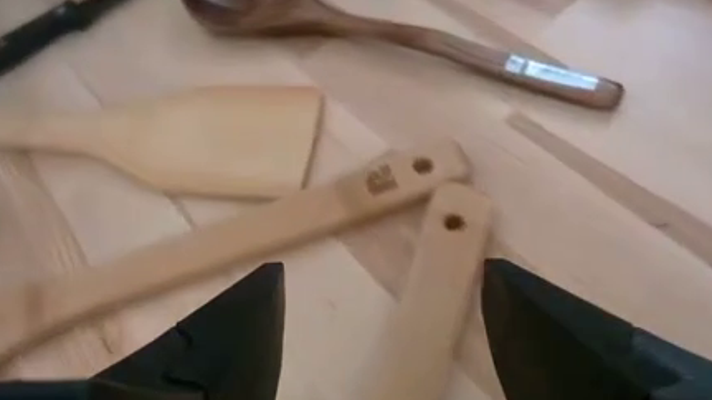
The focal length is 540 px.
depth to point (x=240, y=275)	21.9 cm
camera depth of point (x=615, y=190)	21.5 cm
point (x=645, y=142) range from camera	22.4 cm
